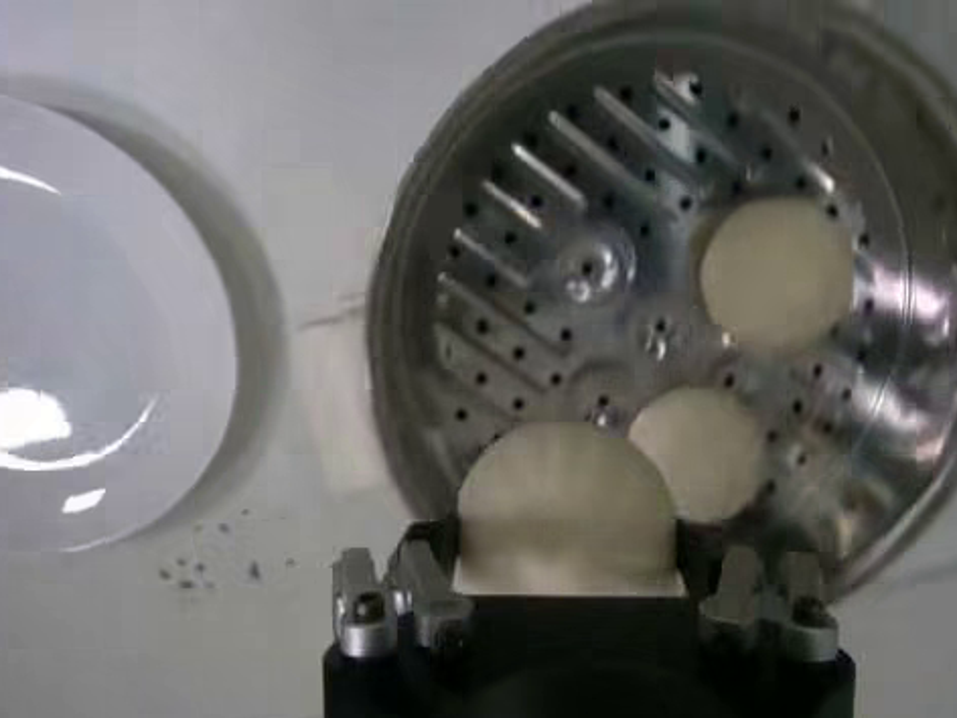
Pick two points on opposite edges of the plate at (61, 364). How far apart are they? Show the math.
True size ≈ 31.3 cm
Opposite edges: (57, 114), (57, 548)
Apparent size = 548 − 114 = 434 px
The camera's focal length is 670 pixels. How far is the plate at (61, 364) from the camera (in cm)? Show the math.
Distance = focal length × true size / apparent size = 670 × 31.3 / 434 = 48.3 cm
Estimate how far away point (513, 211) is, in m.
0.345
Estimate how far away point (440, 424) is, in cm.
37.2
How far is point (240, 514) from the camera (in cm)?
52.6
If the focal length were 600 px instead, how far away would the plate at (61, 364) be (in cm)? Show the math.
Distance = focal length × true size / apparent size = 600 × 31.3 / 434 = 43.3 cm
